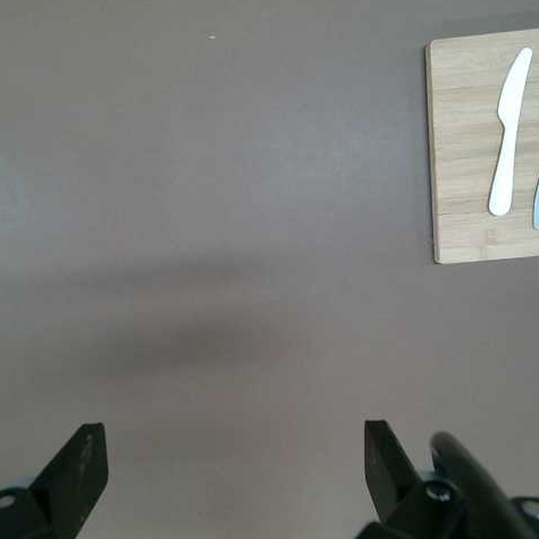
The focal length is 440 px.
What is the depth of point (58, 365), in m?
0.529
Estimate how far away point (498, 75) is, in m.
0.457
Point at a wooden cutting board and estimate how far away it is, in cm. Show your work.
Location: (469, 67)
Opposite edges: (524, 30), (534, 254)
Span in the image = √((534 − 524)² + (254 − 30)²) = 224 px
Real span ≈ 23.5 cm
Depth = focal length × real span / span in the image = 440 × 23.5 / 224 = 46.2 cm
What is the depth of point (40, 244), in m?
0.508
